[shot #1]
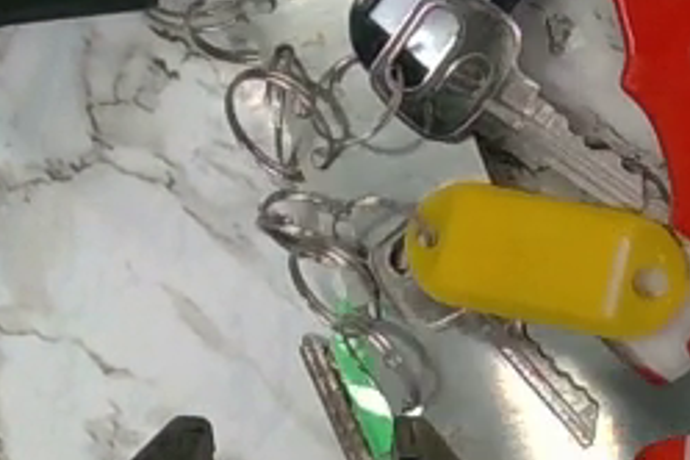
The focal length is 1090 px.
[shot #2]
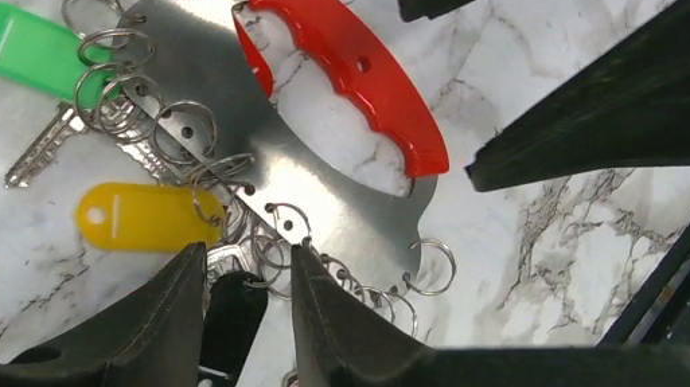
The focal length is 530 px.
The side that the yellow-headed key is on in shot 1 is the right.
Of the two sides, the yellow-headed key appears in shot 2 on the left.
